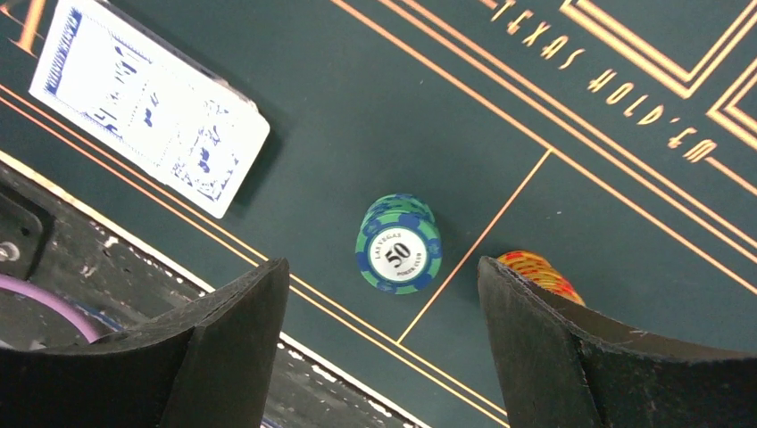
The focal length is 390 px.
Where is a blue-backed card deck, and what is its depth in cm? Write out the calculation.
Position in the image: (162, 111)
Opposite edges: (47, 34), (248, 168)
Size in the image = √((248 − 47)² + (168 − 34)²) = 242 px
Actual size ≈ 12.9 cm
Distance from the camera = focal length × actual size / size in the image = 390 × 12.9 / 242 = 20.8 cm
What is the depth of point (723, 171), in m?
0.199
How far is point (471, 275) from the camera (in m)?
0.232
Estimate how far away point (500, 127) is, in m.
0.208
